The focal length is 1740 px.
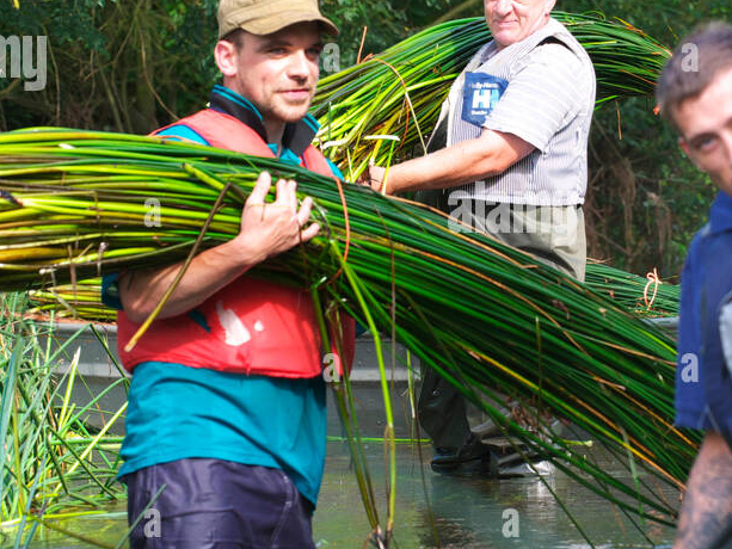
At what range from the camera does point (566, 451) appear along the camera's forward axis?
4.49m

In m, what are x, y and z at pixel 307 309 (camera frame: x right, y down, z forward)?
(-0.14, 0.09, 4.36)

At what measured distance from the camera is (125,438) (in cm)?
441

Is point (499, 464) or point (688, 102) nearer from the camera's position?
point (688, 102)

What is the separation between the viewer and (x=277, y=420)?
4.33 meters

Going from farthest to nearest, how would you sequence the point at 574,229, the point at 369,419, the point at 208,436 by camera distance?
the point at 369,419, the point at 574,229, the point at 208,436

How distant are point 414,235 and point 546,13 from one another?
1739mm

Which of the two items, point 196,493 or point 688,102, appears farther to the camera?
point 196,493

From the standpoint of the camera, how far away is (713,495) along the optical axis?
3.24 meters

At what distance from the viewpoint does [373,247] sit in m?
4.24

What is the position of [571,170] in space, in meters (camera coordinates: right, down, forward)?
(0.68, -0.35, 5.77)

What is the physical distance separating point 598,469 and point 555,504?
5.30ft

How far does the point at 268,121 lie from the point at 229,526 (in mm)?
1003

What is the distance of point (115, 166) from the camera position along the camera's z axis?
4030 mm

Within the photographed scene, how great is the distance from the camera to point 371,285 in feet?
14.1

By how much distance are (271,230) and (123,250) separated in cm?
34

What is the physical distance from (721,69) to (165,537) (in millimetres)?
1974

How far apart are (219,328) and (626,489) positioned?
45.6 inches

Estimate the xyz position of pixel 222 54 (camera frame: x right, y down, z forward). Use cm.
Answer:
(-36, -55, 441)

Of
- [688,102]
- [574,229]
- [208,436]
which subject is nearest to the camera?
[688,102]

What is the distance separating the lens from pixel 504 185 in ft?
18.7

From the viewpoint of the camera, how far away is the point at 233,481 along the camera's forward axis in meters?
4.27

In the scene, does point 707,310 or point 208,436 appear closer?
point 707,310
